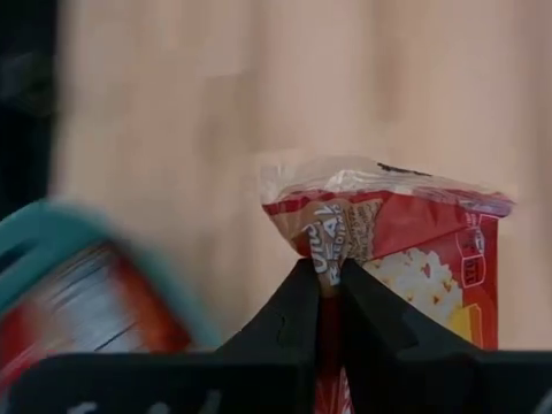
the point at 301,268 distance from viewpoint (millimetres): 97
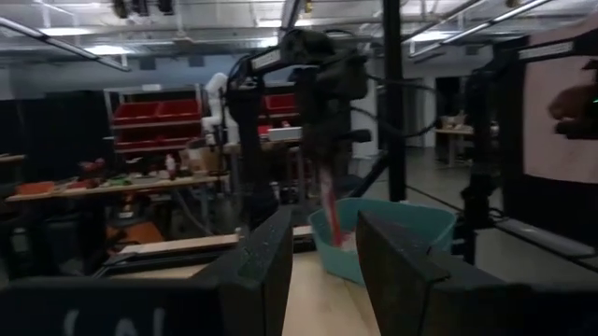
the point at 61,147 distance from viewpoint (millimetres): 3727
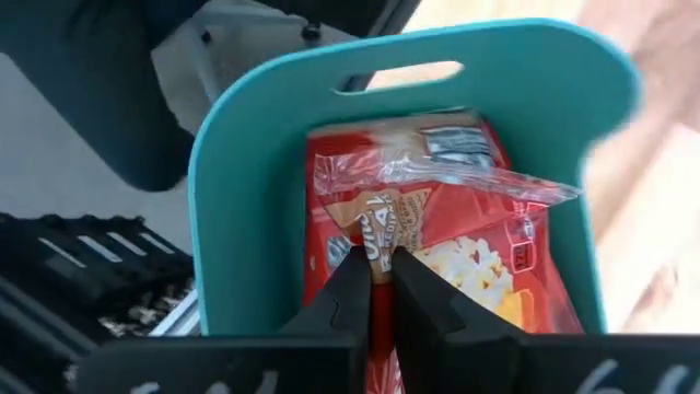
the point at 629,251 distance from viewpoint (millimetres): 246
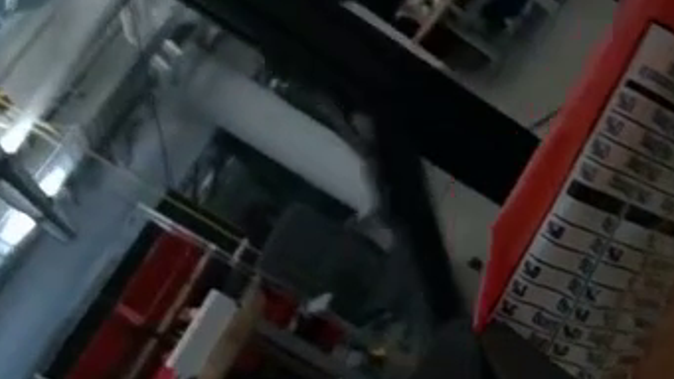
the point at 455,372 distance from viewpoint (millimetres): 79
